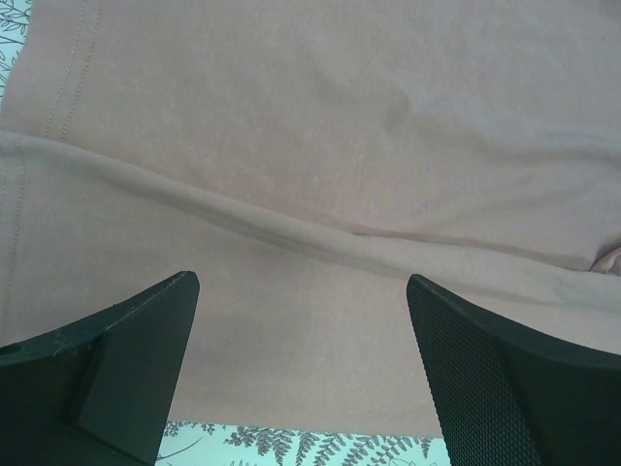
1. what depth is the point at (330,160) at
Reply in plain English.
The point at (330,160) sits about 21.1 cm away.
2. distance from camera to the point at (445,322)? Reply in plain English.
Approximately 10.9 cm.
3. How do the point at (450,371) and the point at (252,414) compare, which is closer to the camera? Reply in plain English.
That would be the point at (450,371).
